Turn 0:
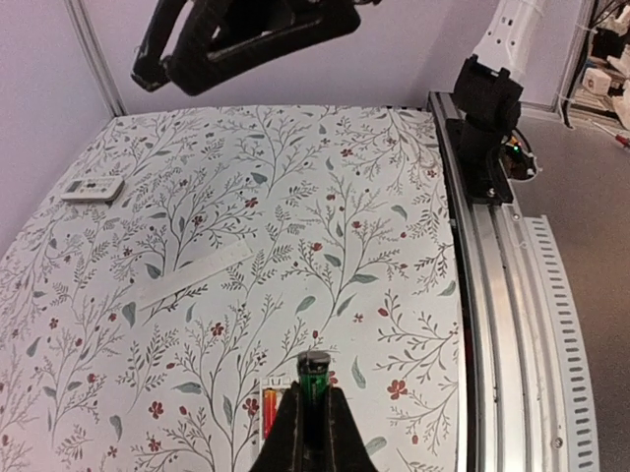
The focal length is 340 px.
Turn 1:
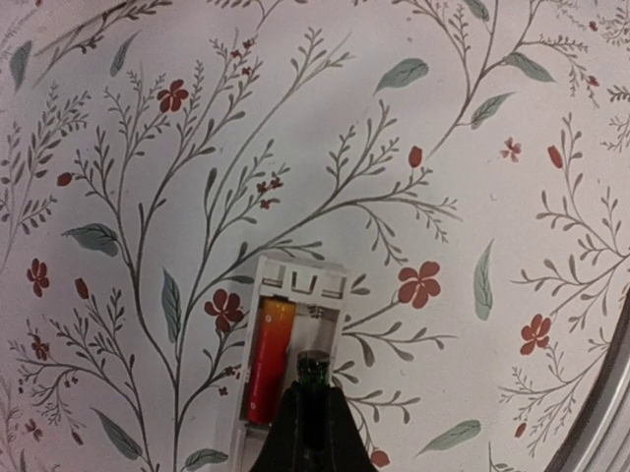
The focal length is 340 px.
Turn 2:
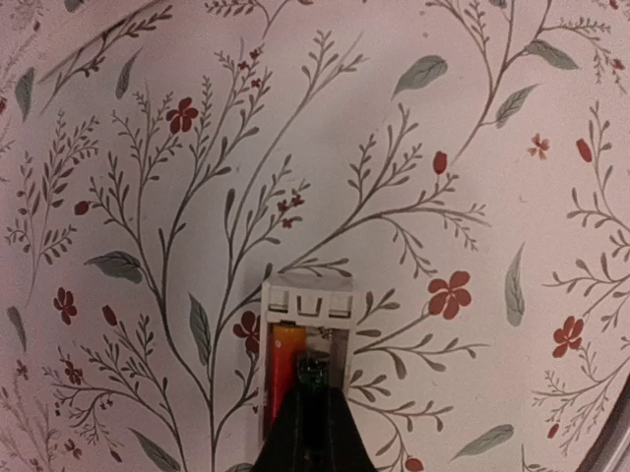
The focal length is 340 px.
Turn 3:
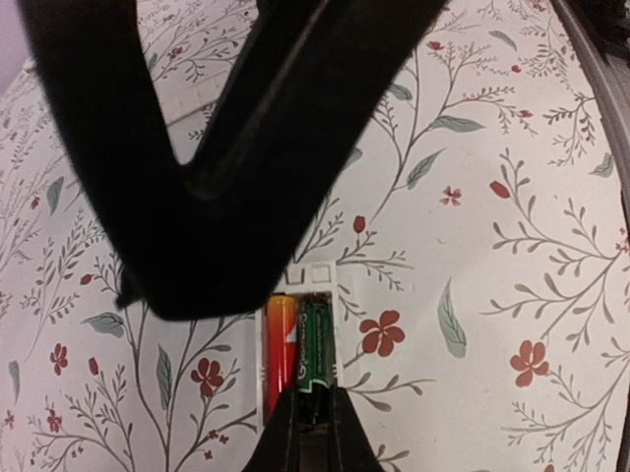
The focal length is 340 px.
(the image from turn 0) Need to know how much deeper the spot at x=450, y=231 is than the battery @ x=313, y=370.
About 28.9 cm
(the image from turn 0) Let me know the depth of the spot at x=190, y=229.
About 41.7 cm
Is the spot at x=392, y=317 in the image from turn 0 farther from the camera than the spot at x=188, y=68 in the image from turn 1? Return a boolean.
True
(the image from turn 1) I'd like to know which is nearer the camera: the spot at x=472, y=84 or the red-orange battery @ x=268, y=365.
The red-orange battery @ x=268, y=365
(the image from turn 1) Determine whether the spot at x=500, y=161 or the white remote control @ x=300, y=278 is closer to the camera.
The white remote control @ x=300, y=278
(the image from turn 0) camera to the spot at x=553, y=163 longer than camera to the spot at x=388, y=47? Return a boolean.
False
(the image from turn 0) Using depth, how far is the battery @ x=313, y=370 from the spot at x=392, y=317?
About 24.5 cm
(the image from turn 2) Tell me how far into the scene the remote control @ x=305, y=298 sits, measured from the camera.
About 9.7 cm
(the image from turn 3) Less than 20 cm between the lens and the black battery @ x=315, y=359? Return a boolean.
True
